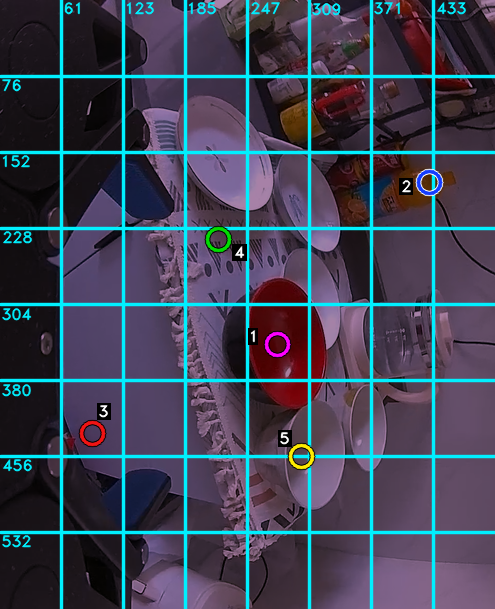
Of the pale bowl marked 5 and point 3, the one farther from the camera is point 3.
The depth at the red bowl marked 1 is 0.539 m.
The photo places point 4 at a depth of 0.533 m.
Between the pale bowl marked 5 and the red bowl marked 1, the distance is 0.175 m.
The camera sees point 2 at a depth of 0.674 m.
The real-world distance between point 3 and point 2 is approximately 0.906 m.
